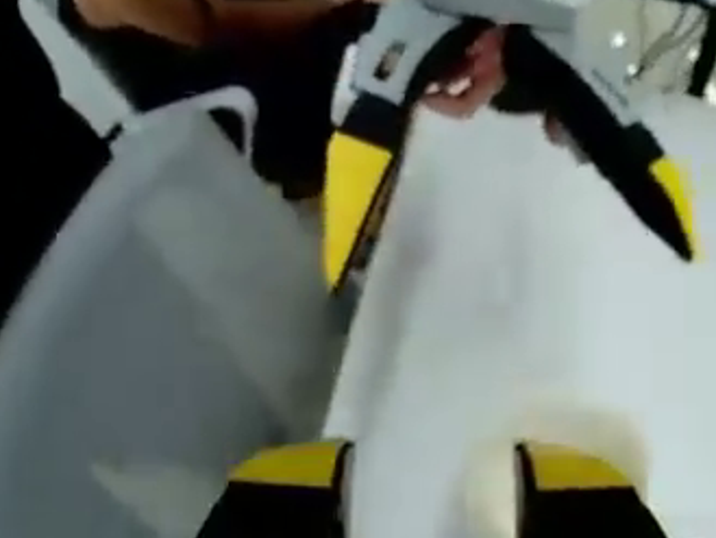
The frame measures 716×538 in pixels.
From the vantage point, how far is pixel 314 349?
34.6 centimetres

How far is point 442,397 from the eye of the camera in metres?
0.288

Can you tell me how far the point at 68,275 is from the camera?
0.690 feet

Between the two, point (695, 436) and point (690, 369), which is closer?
point (695, 436)

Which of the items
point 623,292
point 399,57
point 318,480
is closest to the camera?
point 318,480

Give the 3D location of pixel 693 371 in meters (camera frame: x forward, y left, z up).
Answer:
(0.256, -0.230, -0.077)

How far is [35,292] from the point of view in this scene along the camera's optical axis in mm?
201

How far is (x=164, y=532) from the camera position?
0.744ft

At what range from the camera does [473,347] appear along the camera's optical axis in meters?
0.305

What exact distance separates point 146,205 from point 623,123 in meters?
0.254

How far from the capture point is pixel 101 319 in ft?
0.729

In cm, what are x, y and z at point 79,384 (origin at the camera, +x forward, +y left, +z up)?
(20.9, 15.1, -6.2)

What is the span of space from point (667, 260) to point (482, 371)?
18.4cm

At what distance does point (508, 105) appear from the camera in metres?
0.453

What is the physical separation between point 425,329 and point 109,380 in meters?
0.209

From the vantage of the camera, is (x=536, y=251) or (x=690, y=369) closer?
(x=690, y=369)

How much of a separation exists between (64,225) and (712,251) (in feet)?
1.549
